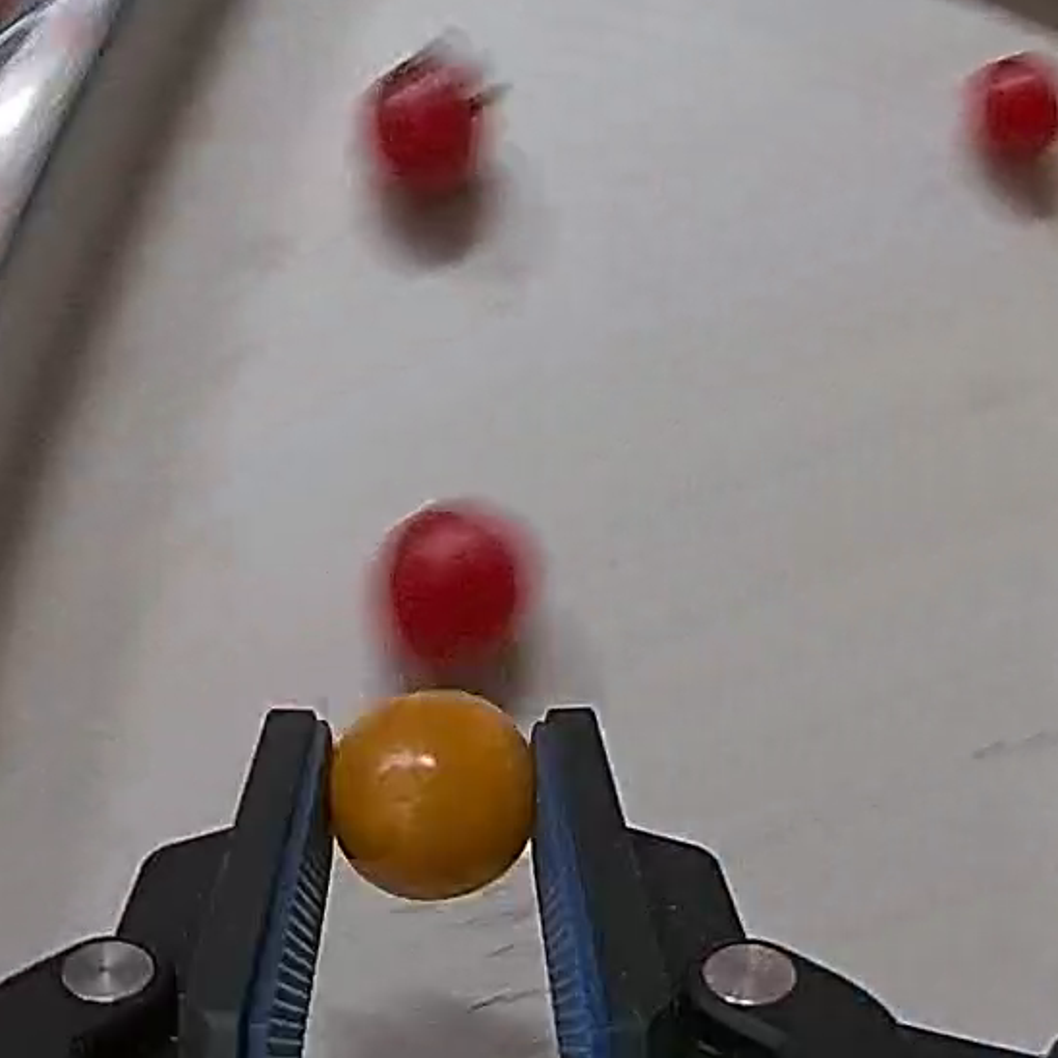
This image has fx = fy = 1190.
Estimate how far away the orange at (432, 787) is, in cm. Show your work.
Actual size ≈ 2.1 cm
Endpoints: (432, 690), (432, 898)
Size in the image = 898 − 690 = 208 px
Depth = focal length × actual size ÷ size in the image = 1190 × 2.1 ÷ 208 = 12.0 cm
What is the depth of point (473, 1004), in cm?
16.3
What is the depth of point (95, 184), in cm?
19.2
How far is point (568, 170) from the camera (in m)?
0.211
